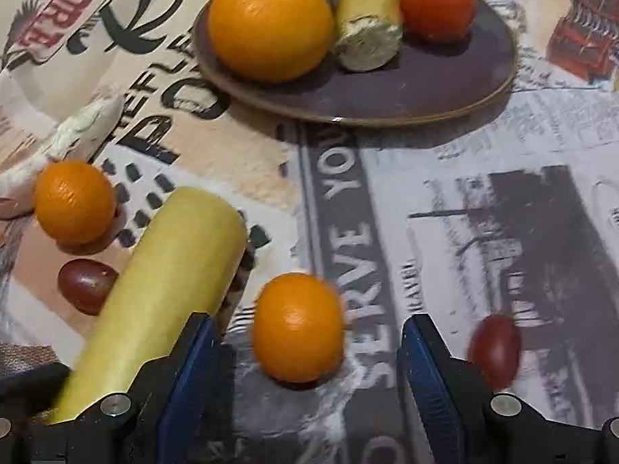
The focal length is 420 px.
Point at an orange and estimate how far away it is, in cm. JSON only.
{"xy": [298, 310], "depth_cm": 11.8}
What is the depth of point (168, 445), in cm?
7.0
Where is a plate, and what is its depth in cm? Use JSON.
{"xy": [430, 83], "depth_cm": 21.0}
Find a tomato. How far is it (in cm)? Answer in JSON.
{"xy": [438, 1], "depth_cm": 20.5}
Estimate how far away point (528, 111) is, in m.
0.204
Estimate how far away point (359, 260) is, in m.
0.157
